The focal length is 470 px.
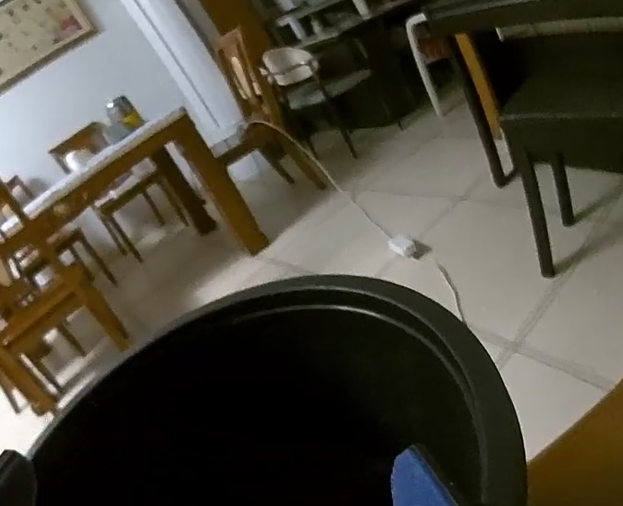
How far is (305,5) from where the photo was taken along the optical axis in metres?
3.557

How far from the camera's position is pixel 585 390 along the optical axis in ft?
2.940

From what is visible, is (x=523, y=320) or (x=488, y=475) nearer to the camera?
(x=488, y=475)

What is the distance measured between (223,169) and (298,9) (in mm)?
2200

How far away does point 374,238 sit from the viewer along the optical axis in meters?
1.859

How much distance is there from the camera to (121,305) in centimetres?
243.9

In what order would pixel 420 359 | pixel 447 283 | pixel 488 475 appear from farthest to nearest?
pixel 447 283, pixel 420 359, pixel 488 475

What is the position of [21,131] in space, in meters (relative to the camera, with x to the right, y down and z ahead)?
(-2.025, -0.977, 2.914)

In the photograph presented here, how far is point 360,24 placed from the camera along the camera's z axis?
2.980 m

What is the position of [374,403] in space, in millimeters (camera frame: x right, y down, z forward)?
(36, 79, 246)

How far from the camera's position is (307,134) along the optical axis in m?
3.185

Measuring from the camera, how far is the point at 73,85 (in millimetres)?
3063

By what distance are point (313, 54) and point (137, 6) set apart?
1.374 metres

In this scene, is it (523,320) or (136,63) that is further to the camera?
(136,63)

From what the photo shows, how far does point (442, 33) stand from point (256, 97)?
124.5 centimetres

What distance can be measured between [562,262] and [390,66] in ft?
6.699

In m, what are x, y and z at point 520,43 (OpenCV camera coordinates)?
(0.818, -0.805, 1.550)

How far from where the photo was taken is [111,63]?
3184 millimetres

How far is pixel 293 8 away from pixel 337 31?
104.3 centimetres

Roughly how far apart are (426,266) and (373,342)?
1.368m

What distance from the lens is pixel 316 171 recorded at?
2.720 m

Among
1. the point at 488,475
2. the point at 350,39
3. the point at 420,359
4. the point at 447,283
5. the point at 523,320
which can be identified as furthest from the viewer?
the point at 350,39

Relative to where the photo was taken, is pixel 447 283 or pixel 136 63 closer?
pixel 447 283
